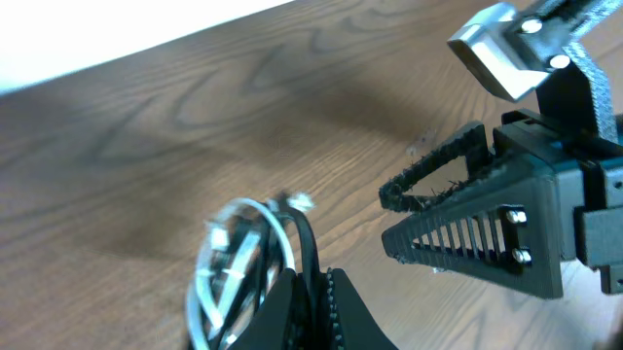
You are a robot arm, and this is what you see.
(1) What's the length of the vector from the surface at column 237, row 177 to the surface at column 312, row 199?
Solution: 9.6 cm.
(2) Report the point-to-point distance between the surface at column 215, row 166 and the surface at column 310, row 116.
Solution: 14.9 cm.
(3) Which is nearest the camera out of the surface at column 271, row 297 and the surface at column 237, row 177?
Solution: The surface at column 271, row 297.
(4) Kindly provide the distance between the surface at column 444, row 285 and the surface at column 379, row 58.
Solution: 36.6 cm.
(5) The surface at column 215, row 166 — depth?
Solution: 36.6 cm.
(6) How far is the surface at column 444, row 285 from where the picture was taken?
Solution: 41.2 cm.
